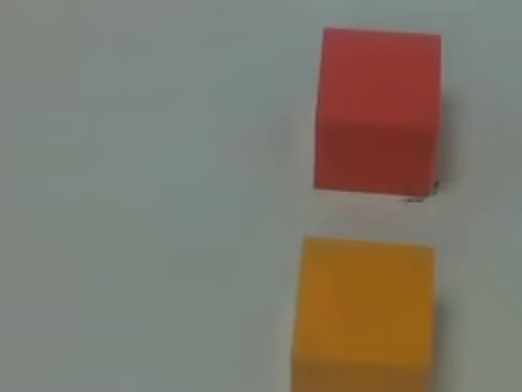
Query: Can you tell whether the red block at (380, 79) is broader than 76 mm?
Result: Nope.
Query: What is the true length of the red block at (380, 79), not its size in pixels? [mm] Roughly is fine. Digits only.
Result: 55
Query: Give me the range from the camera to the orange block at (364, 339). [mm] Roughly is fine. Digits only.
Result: 364
